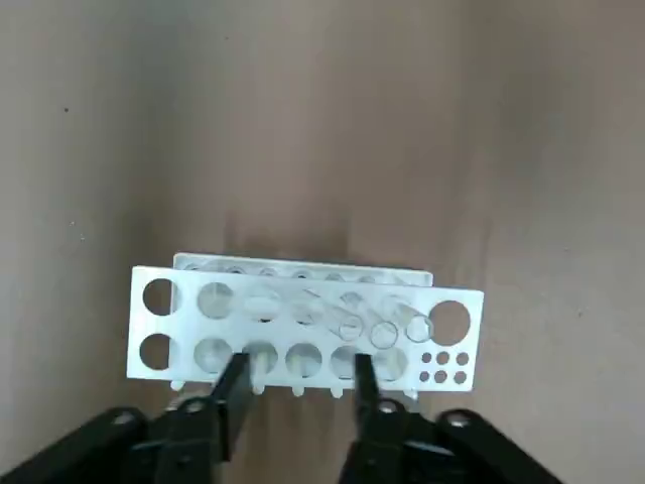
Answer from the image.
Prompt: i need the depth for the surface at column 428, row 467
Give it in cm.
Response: It's roughly 9.7 cm from the lens.

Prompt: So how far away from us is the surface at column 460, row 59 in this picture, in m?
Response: About 0.338 m.

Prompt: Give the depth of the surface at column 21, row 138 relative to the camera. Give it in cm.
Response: Estimated at 30.6 cm.

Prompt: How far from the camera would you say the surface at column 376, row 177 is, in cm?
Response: The camera is 33.7 cm from the surface at column 376, row 177.

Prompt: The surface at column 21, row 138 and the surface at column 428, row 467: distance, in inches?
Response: roughly 14.4 in

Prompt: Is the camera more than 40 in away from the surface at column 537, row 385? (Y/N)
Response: N.

